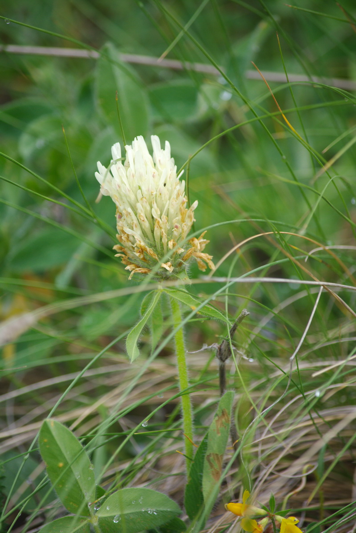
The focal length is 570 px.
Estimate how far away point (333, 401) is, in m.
0.219
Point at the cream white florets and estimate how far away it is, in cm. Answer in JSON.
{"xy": [150, 210], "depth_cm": 16.7}
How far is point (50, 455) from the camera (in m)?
0.164
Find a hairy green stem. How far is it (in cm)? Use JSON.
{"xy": [184, 381], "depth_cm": 17.5}
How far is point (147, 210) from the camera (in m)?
0.165
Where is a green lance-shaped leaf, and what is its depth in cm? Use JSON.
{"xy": [216, 445], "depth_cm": 16.2}
